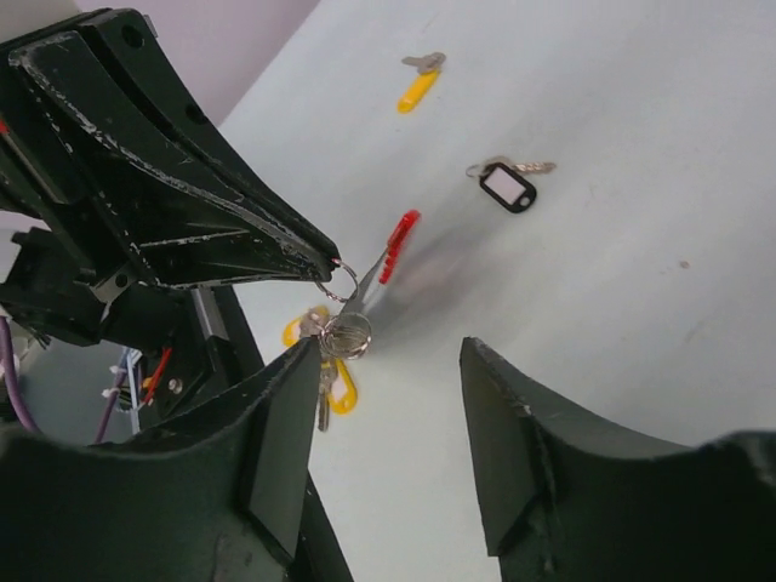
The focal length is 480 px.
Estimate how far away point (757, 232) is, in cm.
21.6
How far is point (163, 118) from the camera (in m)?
0.18
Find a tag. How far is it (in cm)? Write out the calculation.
Location: (502, 182)
Edge pixels: (497, 200), (518, 175)
Size in pixels = sqrt((518 - 497)^2 + (200 - 175)^2) = 33 px
Actual size ≈ 2.1 cm
Depth = focal length * actual size / size in pixels = 480 * 2.1 / 33 = 30.5 cm
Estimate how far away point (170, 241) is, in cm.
19.3
